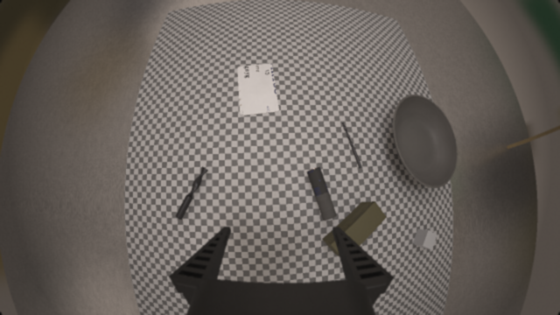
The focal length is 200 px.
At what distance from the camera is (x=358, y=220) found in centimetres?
20.8

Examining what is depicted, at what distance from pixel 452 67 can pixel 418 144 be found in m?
2.186

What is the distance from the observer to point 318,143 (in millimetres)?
264

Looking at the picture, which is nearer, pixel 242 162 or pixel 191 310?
pixel 191 310

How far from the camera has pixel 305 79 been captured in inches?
11.22

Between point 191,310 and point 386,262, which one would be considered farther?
point 386,262

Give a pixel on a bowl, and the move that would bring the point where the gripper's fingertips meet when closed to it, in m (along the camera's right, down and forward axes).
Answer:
(424, 141), offset (0.245, -0.076, 0.149)

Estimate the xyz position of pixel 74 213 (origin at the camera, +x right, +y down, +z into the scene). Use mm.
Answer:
(-1511, 415, 855)

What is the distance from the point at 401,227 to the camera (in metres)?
0.245

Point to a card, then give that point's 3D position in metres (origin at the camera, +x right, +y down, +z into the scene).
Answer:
[256, 89], at (-0.033, -0.098, 0.274)

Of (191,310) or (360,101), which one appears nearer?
(191,310)

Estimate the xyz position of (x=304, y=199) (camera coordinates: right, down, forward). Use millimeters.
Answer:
(32, 53, 246)

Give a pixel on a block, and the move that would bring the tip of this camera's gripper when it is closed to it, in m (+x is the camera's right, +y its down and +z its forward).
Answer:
[358,224], offset (0.089, 0.028, 0.080)

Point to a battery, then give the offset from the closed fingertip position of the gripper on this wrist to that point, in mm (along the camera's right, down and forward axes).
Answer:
(321, 193), offset (49, -6, 105)

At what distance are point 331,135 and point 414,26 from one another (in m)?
2.302

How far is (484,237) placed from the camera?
1021 mm

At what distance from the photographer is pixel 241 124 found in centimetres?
26.2

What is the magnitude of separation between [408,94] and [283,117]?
239 mm

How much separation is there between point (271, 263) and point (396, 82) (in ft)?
1.176

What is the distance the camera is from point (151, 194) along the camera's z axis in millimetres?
232

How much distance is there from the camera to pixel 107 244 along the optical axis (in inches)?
33.45
